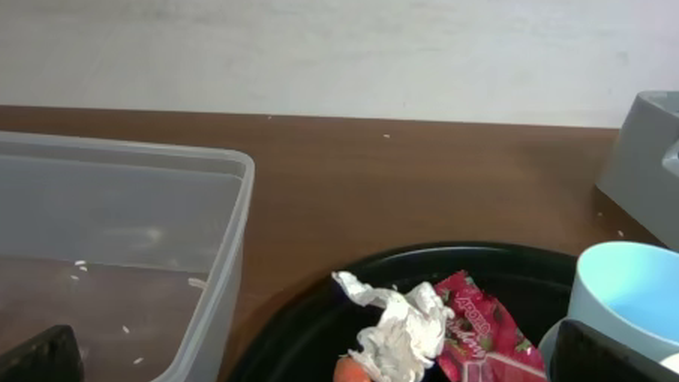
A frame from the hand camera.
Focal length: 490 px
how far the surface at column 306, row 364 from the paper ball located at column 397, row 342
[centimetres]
around 5.8 cm

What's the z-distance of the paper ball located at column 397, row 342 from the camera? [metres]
around 0.290 m

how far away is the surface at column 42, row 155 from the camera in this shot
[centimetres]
around 31.9 cm

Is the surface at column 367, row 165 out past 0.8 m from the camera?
no

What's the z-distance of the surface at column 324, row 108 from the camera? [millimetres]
around 625 mm

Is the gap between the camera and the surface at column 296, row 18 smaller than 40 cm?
no

